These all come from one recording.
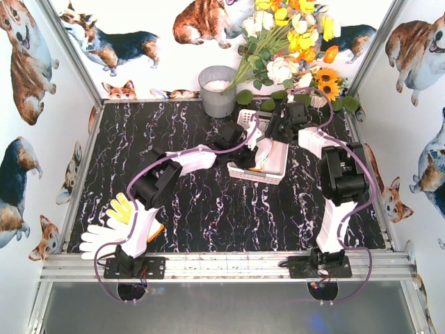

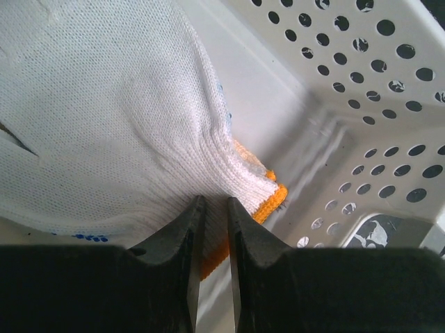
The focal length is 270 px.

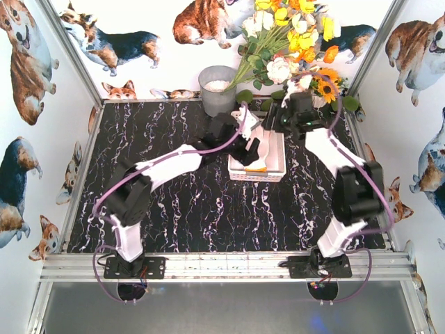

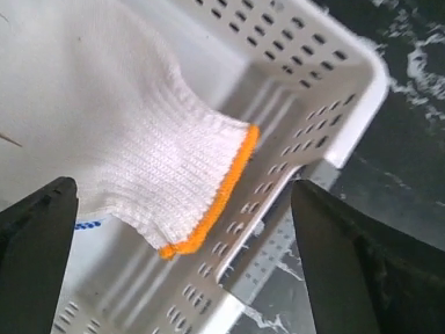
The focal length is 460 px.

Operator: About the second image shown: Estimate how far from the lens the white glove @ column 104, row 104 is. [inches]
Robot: From the lens, the white glove @ column 104, row 104 is about 5.2 inches away.
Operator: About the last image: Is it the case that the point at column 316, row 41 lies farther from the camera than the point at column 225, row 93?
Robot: no
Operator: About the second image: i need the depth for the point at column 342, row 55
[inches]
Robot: The point at column 342, row 55 appears at a camera distance of 5.8 inches.
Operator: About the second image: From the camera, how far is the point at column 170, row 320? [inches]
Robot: The image puts the point at column 170, row 320 at a depth of 2.5 inches.
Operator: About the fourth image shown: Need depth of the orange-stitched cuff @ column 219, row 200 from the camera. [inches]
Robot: The distance between the lens and the orange-stitched cuff @ column 219, row 200 is 9.5 inches.
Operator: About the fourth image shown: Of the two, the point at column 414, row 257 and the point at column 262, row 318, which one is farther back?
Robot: Out of the point at column 414, row 257 and the point at column 262, row 318, the one further from the camera is the point at column 262, row 318.
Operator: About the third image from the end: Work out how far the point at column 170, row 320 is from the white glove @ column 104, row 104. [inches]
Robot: The direct distance between the point at column 170, row 320 and the white glove @ column 104, row 104 works out to 4.1 inches.
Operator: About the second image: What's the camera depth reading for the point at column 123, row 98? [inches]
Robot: The point at column 123, row 98 has a depth from the camera of 5.2 inches.
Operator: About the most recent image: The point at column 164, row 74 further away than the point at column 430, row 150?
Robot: no
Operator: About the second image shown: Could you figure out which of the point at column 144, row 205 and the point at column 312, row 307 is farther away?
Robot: As for the point at column 144, row 205 and the point at column 312, row 307, the farther away is the point at column 144, row 205.
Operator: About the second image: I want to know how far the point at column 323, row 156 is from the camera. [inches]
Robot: The depth at the point at column 323, row 156 is 7.5 inches.
